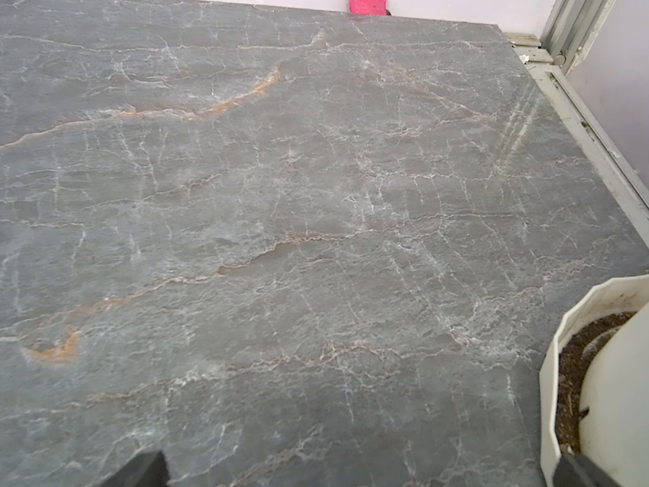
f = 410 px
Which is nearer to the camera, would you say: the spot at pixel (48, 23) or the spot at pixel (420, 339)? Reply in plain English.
Weighing the spot at pixel (48, 23) against the spot at pixel (420, 339) for camera distance, the nearer is the spot at pixel (420, 339).
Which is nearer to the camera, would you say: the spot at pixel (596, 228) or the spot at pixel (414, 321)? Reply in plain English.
Weighing the spot at pixel (596, 228) against the spot at pixel (414, 321) for camera distance, the nearer is the spot at pixel (414, 321).
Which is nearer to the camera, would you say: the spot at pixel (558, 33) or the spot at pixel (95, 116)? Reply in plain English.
Weighing the spot at pixel (558, 33) against the spot at pixel (95, 116) for camera distance, the nearer is the spot at pixel (95, 116).
